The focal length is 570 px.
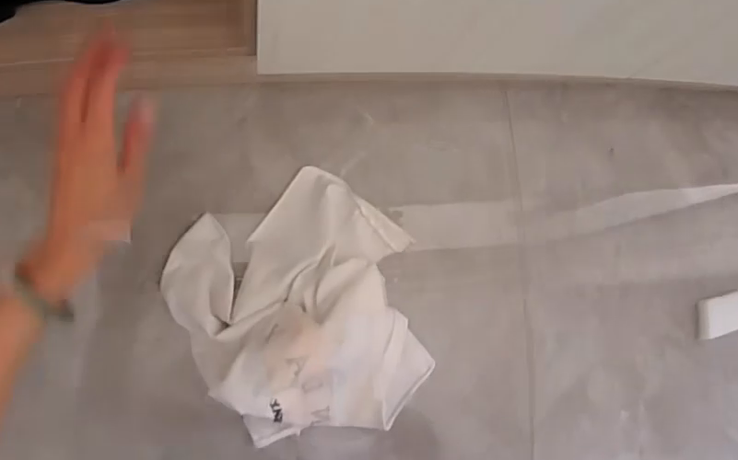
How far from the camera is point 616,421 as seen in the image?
23.75 inches

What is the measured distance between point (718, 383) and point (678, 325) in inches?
4.50

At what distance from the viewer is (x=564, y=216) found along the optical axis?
0.617 m

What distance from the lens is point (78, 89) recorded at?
355mm

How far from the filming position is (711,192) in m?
0.675

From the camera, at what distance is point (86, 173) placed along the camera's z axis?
0.355 meters

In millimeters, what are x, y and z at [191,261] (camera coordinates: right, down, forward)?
(-170, 32, 529)

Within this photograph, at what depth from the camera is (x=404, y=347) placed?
1.838 feet

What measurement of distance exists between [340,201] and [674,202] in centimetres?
43.5

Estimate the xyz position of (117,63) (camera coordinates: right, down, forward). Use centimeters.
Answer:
(-18.1, -11.9, 36.9)

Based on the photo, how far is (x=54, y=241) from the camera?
1.141 feet

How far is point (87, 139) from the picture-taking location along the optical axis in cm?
35.7

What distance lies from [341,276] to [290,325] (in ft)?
0.218

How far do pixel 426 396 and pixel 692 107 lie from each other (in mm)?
521

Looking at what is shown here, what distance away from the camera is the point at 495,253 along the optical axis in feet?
1.963

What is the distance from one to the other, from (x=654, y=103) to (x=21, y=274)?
2.340 ft

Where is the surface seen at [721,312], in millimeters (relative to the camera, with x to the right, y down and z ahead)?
(452, 114, 619)
